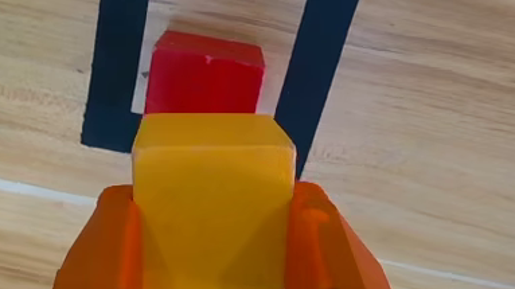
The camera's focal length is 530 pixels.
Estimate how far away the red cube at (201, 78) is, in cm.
18.9
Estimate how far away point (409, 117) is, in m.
0.227
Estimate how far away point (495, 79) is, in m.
0.217
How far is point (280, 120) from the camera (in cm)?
23.1
